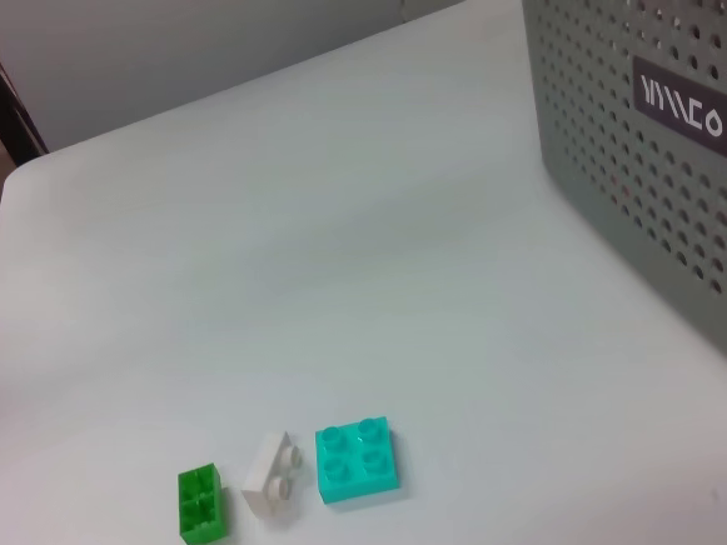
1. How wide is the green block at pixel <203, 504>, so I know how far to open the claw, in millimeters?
19 millimeters.
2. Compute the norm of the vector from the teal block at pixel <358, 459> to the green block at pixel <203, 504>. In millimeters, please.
66 millimeters.
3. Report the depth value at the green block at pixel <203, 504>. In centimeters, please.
31.2 centimeters.
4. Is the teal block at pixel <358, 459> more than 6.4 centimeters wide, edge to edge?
No.
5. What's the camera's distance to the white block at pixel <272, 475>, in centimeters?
31.1 centimeters.
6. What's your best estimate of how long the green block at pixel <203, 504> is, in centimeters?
3.2 centimeters.
